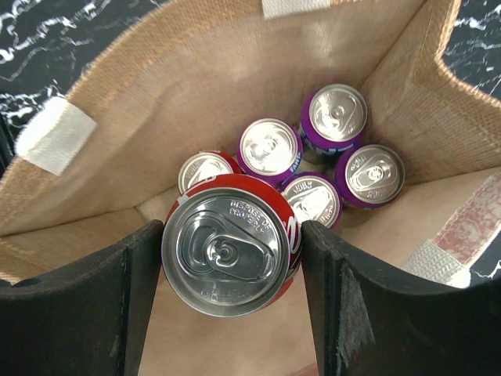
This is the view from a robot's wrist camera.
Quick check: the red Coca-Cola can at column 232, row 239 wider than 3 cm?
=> yes
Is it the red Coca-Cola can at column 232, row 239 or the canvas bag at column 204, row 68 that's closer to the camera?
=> red Coca-Cola can
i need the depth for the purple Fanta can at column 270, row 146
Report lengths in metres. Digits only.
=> 0.290
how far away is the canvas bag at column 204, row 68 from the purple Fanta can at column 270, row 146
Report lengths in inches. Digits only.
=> 4.0
